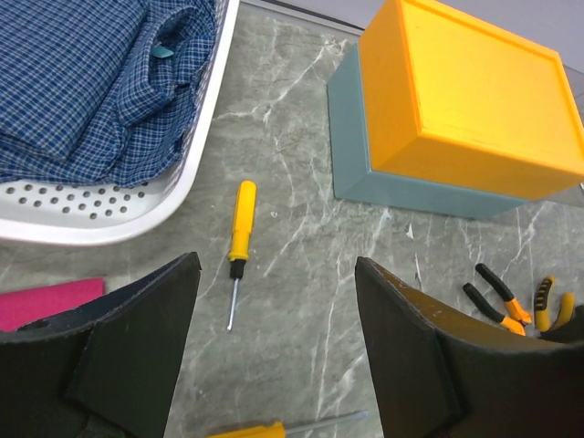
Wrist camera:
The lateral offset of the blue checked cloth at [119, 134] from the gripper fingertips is 141 mm to the left.
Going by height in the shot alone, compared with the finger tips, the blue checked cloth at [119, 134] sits higher.
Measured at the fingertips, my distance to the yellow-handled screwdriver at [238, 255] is 186 mm.
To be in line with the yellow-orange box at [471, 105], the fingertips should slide 166 mm to the right.
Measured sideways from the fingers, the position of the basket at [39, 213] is 202 mm to the left.
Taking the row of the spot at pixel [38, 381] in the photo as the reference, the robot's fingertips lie above it.
